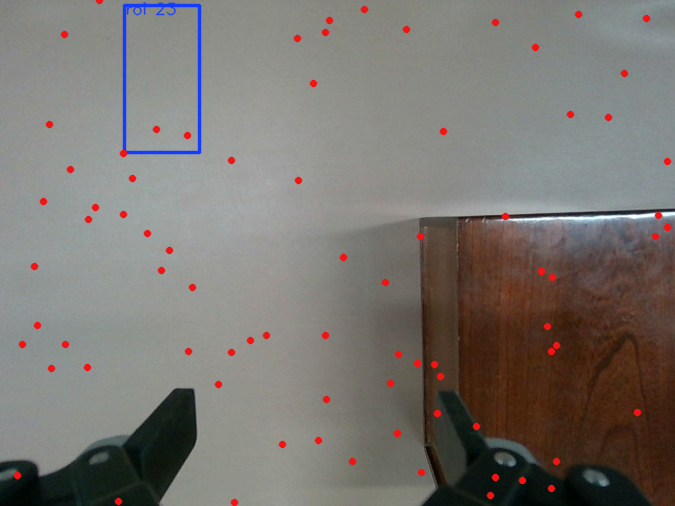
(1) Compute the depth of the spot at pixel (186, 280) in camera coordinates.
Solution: ~23.8 inches.
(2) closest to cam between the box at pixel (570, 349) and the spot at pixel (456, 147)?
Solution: The box at pixel (570, 349).
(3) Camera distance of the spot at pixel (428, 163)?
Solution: ~22.7 inches.
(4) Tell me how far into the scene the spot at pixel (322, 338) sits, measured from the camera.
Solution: ~23.8 inches.
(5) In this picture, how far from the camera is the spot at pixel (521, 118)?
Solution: ~22.3 inches.
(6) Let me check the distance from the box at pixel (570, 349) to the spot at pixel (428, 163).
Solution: ~12.1 inches.
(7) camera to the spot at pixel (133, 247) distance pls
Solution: ~23.7 inches.
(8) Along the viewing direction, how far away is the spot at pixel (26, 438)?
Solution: ~24.9 inches.
